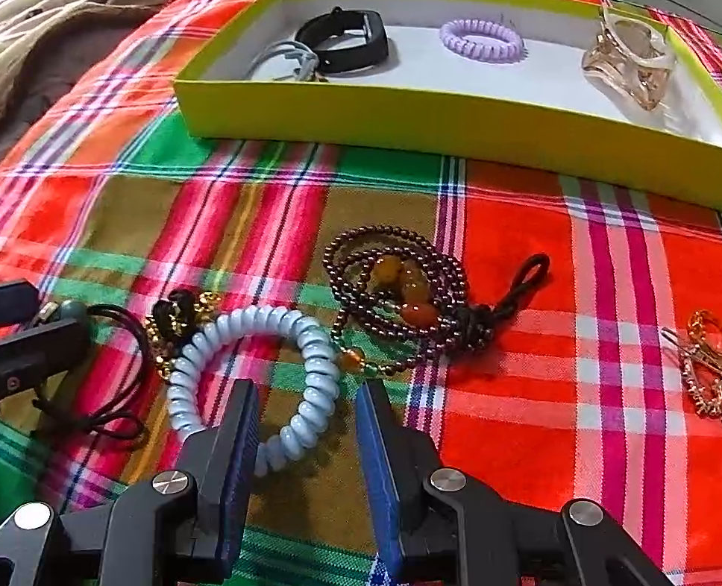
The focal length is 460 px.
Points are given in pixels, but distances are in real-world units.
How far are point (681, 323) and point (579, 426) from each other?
6.1cm

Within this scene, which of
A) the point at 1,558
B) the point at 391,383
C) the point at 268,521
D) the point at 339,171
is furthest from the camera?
the point at 339,171

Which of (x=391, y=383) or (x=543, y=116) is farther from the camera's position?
(x=543, y=116)

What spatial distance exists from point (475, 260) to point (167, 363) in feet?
0.36

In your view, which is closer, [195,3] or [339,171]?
[339,171]

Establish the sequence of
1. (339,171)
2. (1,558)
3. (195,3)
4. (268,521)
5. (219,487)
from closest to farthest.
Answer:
(1,558) → (219,487) → (268,521) → (339,171) → (195,3)

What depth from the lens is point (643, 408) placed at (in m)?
0.12

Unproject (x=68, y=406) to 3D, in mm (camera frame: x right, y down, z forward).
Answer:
(-100, 41, 132)

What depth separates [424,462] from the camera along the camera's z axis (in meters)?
0.09

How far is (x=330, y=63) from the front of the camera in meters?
0.23

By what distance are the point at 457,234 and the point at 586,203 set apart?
0.06 metres

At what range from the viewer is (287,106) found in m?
0.18

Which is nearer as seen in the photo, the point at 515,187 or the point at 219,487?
the point at 219,487

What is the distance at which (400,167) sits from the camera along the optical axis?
0.19 metres

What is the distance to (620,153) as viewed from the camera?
162 mm

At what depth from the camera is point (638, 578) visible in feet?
0.18

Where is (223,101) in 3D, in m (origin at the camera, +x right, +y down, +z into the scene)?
(-0.061, -0.087, 0.189)

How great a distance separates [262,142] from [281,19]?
0.14 meters

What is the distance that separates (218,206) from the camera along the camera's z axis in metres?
0.18

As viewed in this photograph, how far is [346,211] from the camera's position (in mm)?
173

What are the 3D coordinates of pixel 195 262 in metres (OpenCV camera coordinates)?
(-0.063, -0.011, 0.166)

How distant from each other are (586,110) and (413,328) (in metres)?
0.16

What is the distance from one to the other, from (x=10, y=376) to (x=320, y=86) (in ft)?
0.51
